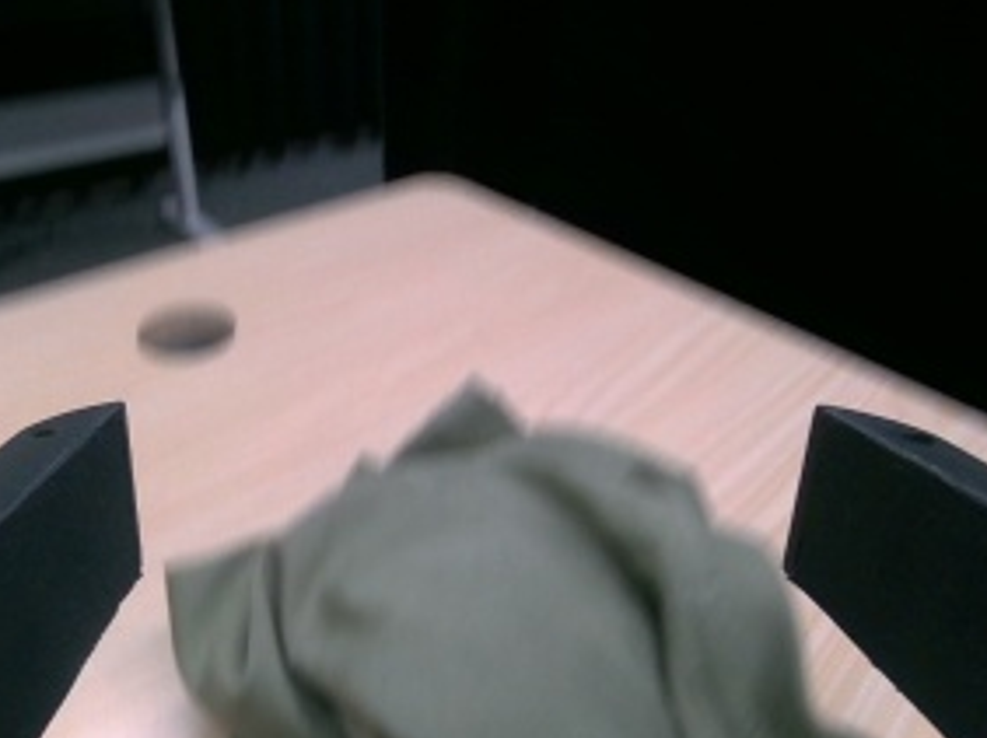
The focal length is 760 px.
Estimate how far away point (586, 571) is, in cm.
19.4
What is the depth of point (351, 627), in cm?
18.7
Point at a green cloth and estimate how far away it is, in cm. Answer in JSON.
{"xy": [502, 641], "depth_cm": 16.9}
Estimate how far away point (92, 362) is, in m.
0.366
